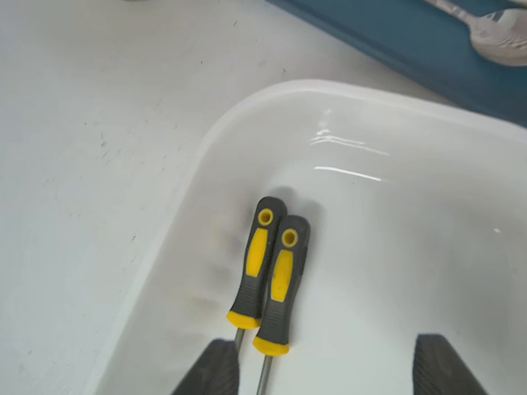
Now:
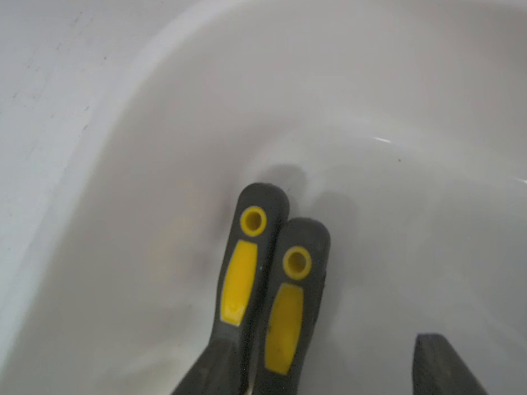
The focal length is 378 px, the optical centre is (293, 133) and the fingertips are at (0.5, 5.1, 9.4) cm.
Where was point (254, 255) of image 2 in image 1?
[265, 236]
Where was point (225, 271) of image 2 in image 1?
[248, 247]
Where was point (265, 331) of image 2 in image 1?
[271, 277]
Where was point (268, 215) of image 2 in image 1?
[274, 213]
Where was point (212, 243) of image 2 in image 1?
[241, 231]
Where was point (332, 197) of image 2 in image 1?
[312, 205]
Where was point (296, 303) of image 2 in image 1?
[289, 260]
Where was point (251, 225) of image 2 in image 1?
[264, 219]
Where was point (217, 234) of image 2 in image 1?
[244, 226]
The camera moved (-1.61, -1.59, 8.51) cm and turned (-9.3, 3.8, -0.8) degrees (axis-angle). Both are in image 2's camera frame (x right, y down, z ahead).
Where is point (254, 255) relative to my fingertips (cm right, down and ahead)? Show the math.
Match in image 1: (265, 236)
Lens distortion: small
With the camera's turn undone = (265, 236) rotated by (9.3, -3.8, 0.8) degrees = (240, 172)
Disparity in y = 172 - 255 = -83 px
Pixels from centre = 172 - 133 = 39 px
Depth = (focal length * move down - pixels from centre * move ahead) / disparity = (378 * (-1.59) - 39 * 8.51) / (-83) = (-601.02 - 331.89) / (-83) = -932.91 / (-83) = 11.2 cm
Right of the camera: about -1.2 cm
Down from the camera: about 3.4 cm
From the fingertips = (right, down, depth) - fingertips = (-1.2, 3.4, 11.2) - (0.5, 5.1, 9.4) = (-1.7, -1.7, 1.8) cm
Between the fingers? no
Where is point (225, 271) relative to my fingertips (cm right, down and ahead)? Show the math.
Match in image 1: (248, 247)
Lens distortion: small
With the camera's turn undone = (248, 247) rotated by (9.3, -3.8, 0.8) degrees = (223, 183)
Disparity in y = 183 - 271 = -88 px
Pixels from centre = 183 - 133 = 50 px
Depth = (focal length * move down - pixels from centre * move ahead) / disparity = (378 * (-1.59) - 50 * 8.51) / (-88) = (-601.02 - 425.5) / (-88) = -1026.52 / (-88) = 11.7 cm
Right of the camera: about -2.1 cm
Down from the camera: about 4.0 cm
From the fingertips = (right, down, depth) - fingertips = (-2.1, 4.0, 11.7) - (0.5, 5.1, 9.4) = (-2.6, -1.1, 2.3) cm
Between the fingers? no
